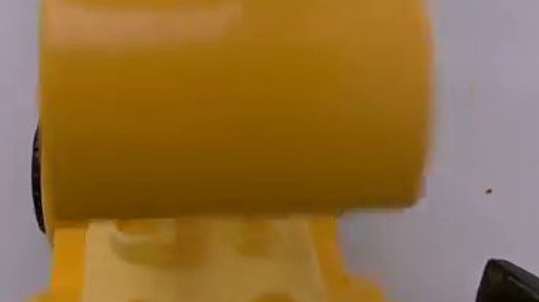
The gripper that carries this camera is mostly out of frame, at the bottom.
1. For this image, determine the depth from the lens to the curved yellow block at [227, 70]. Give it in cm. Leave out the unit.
4.7
